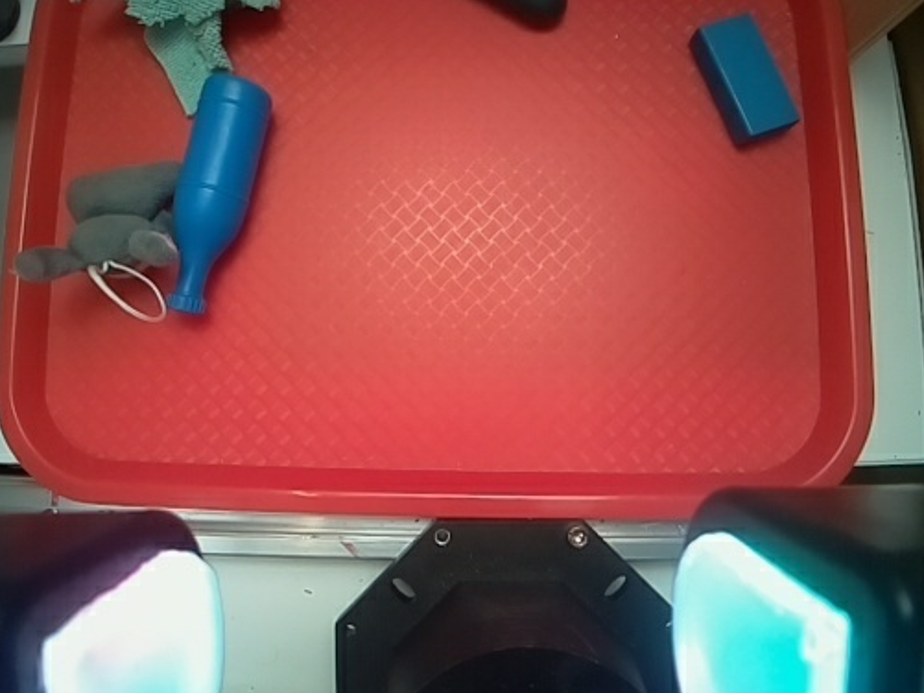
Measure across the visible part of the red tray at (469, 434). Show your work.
True span ≈ 42.1 cm
Edges: (12, 202), (860, 214)
Span in pixels = √((860 − 12)² + (214 − 202)²) = 848 px
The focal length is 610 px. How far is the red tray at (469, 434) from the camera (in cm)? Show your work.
Depth = focal length × true span ÷ span in pixels = 610 × 42.1 ÷ 848 = 30.3 cm
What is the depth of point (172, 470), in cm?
29.3
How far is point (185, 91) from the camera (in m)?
0.308
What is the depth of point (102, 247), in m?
0.270
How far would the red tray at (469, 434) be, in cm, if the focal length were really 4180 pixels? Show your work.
Depth = focal length × true span ÷ span in pixels = 4180 × 42.1 ÷ 848 = 207.5 cm
